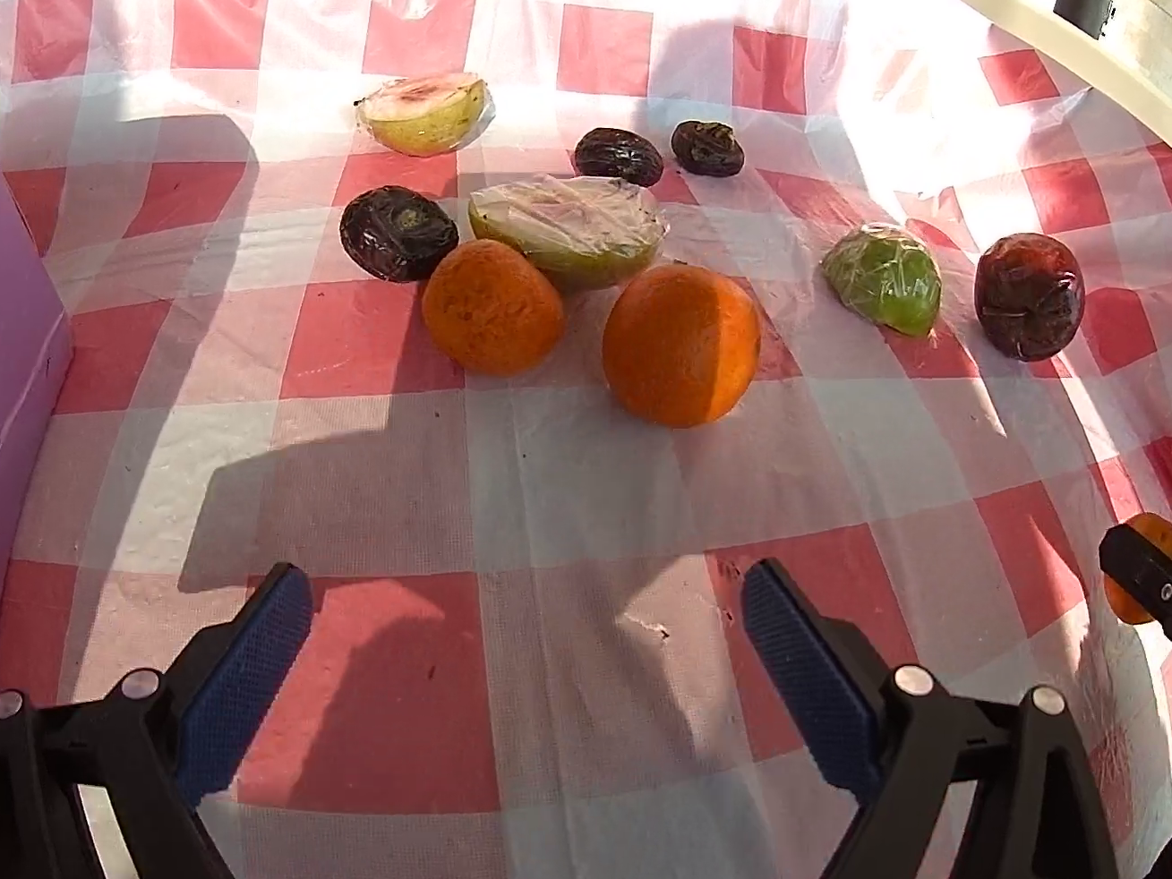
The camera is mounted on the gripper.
Which direction, right or left, would a robot push the dark wrinkled fruit at (398, 234) to get it to the orange at (682, 330)?
Answer:
Right.
Is the width of the orange at (682, 330) shorter than 0.8 in? Return a boolean.
Answer:
False
